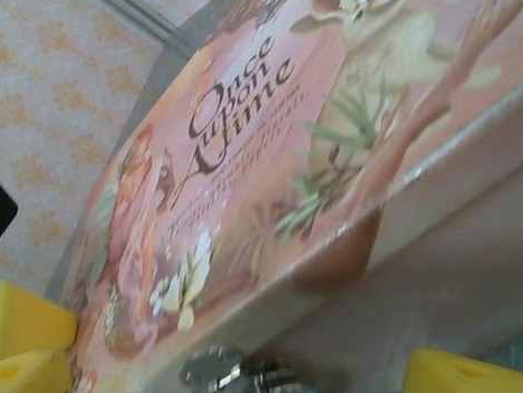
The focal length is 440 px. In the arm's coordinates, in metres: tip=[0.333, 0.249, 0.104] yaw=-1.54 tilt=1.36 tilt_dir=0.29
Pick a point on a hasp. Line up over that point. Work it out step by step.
Hasp: pixel (222, 371)
Where the gripper would land: (251, 375)
Error right in the image ≈ -0.026 m
Error up in the image ≈ 0.014 m
Image right, in the arm's axes = (cos(yaw), sin(yaw)) = (cos(-1.54), sin(-1.54)) = (0.031, -1.000)
Image up, in the arm's axes = (-sin(yaw), cos(yaw)) = (1.000, 0.031)
Move = error right × image right + error up × image up = -0.026 × (0.031, -1.000) + 0.014 × (1.000, 0.031) = (0.013, 0.026) m
New position = tip + move = (0.333, 0.249) + (0.013, 0.026) = (0.346, 0.275) m
Distance to move = √(0.013² + 0.026²) = 0.029 m
Lined up already (within 0.02 m)? 0.029 ≥ 0.02, so no
